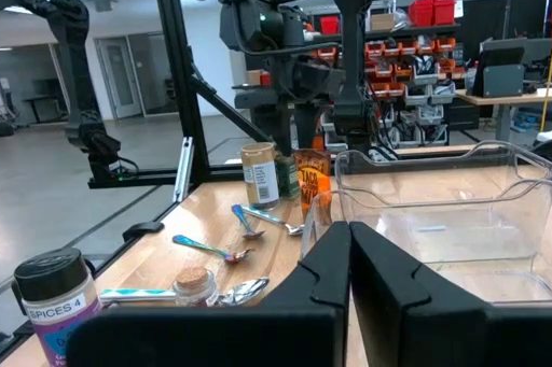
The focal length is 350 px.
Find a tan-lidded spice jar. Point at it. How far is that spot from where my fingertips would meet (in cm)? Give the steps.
Where the fingertips would meet: pixel (347, 234), depth ≈ 10.9 cm
Tan-lidded spice jar: pixel (195, 287), depth ≈ 33.4 cm
Forward = object depth − fingertip depth = 33.4 − 10.9 = 22.5 cm
Right of the fingertips ≈ -12.4 cm
Down from the fingertips ≈ 9.0 cm
Straight-line distance = √(forward² + right² + down²) = √(22.5² + (-12.4)² + 9.0²) = 27.2 cm
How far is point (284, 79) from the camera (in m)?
0.501
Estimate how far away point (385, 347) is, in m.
0.069
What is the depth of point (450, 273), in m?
0.396
